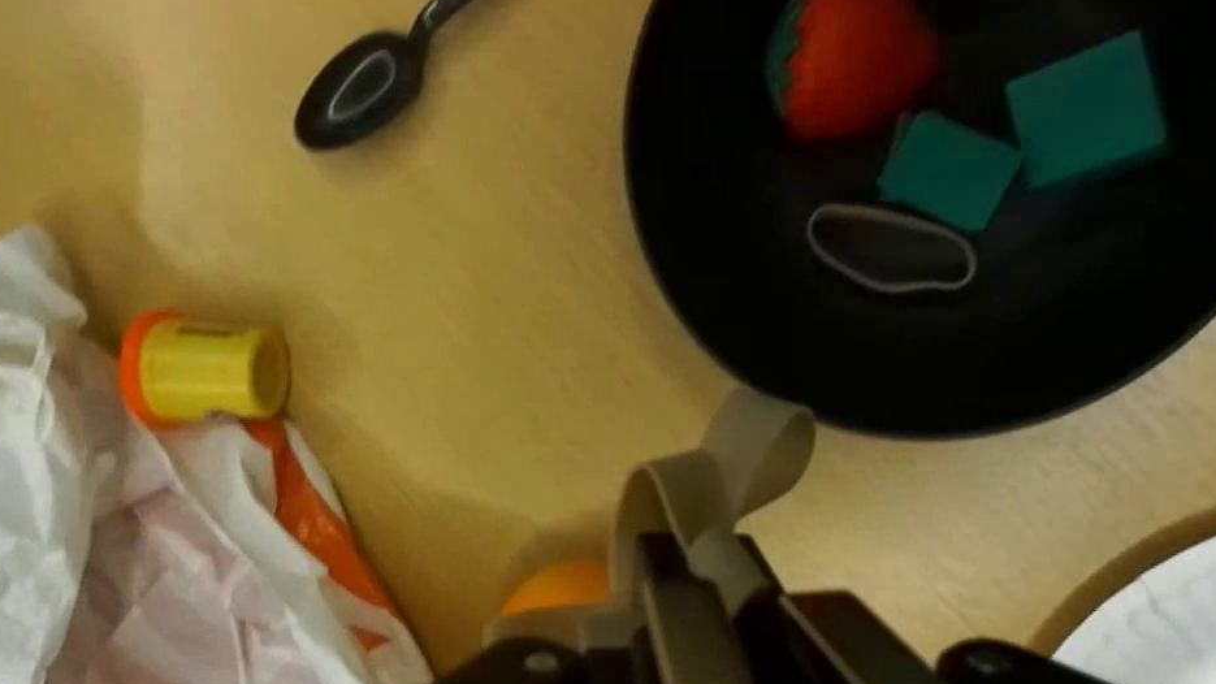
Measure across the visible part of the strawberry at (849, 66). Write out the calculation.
True span ≈ 4.3 cm
Endpoints: (788, 66), (935, 66)
Apparent span = 935 - 788 = 147 px
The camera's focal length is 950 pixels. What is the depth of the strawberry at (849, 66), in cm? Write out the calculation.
Distance from the camera = focal length · true span / apparent span = 950 · 4.3 / 147 = 27.8 cm
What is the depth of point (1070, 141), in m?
0.270
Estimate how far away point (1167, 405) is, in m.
0.307
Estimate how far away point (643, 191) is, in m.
0.289
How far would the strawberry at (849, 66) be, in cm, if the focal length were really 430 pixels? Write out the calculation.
Distance from the camera = focal length · true span / apparent span = 430 · 4.3 / 147 = 12.6 cm
